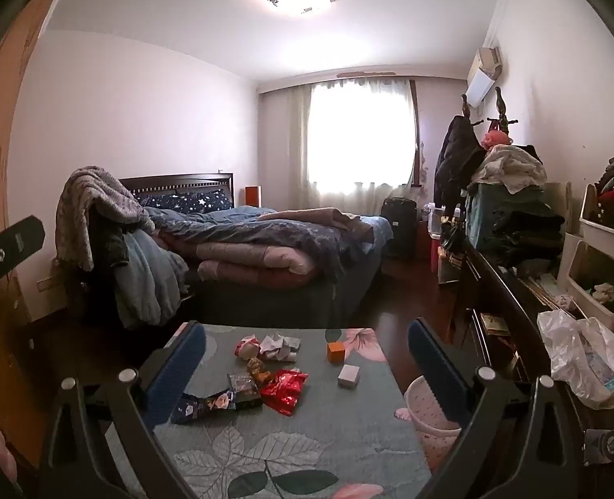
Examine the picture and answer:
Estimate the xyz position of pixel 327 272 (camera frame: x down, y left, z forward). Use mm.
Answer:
(84, -74, 894)

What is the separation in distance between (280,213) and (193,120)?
2348 mm

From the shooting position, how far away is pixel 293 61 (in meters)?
2.63

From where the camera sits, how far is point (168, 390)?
0.227 feet

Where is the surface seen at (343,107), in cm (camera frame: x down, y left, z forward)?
(-198.0, -50.0, 306.1)

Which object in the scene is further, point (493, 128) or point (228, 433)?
point (493, 128)

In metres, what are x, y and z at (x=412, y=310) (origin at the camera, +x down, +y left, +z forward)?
(0.480, -0.831, 1.798)

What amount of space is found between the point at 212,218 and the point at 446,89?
10.929 feet

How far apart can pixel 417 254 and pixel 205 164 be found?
290.3cm

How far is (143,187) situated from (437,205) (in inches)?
106.01

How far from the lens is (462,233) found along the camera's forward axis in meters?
1.68

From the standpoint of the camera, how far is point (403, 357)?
50.27 inches

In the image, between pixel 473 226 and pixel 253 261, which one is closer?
pixel 253 261

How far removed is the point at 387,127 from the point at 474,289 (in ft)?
8.63

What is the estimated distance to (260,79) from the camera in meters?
3.25

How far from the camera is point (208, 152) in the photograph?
285.7cm

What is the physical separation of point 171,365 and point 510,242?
1.00m

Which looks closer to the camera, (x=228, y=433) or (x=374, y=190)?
(x=228, y=433)

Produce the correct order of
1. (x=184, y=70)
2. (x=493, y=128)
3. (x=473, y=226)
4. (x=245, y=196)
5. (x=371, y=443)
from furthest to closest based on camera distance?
(x=245, y=196), (x=184, y=70), (x=493, y=128), (x=473, y=226), (x=371, y=443)

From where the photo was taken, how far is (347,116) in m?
3.07

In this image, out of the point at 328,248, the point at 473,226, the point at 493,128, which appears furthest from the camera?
the point at 493,128

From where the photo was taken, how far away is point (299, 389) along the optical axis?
1.405 feet

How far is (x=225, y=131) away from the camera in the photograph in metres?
3.07
